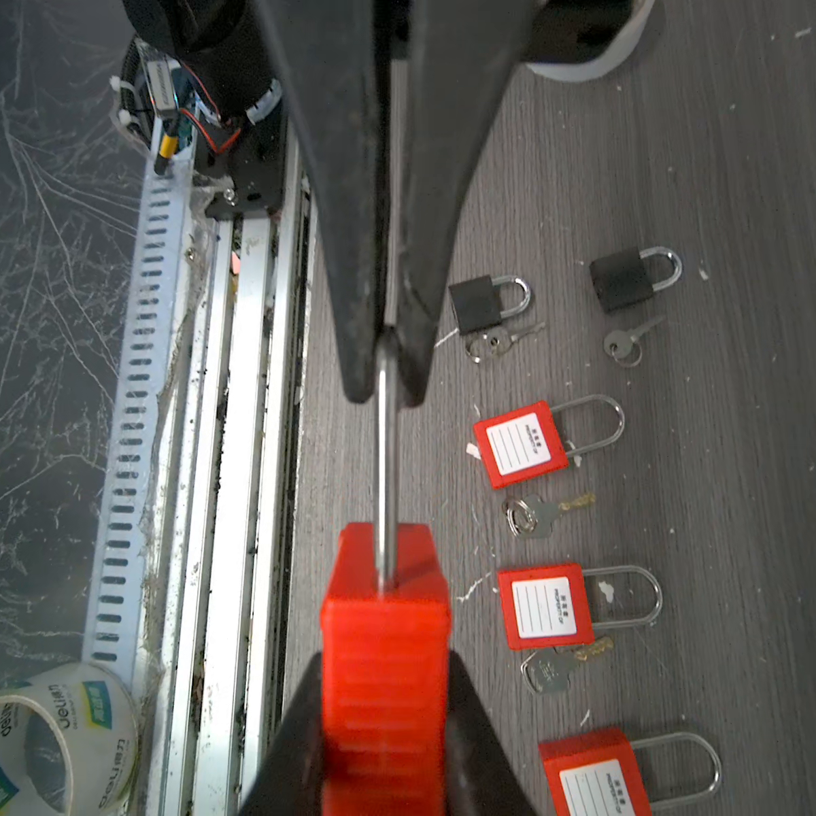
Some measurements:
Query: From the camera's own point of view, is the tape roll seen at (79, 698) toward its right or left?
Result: Left.
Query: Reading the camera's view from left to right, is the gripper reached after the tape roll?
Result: Yes.
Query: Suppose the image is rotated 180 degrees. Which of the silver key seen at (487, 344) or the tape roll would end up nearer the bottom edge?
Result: The silver key.
